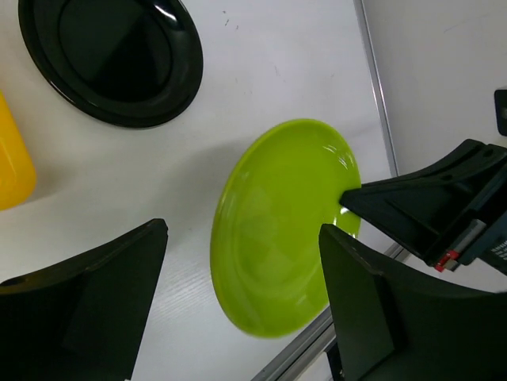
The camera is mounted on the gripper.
lateral offset of the black plate at <111, 55> from the gripper fingers in m?
left 0.120 m

Along the approach direction, how far must the gripper still advance to reach the black plate at <111, 55> in m?
0.181 m

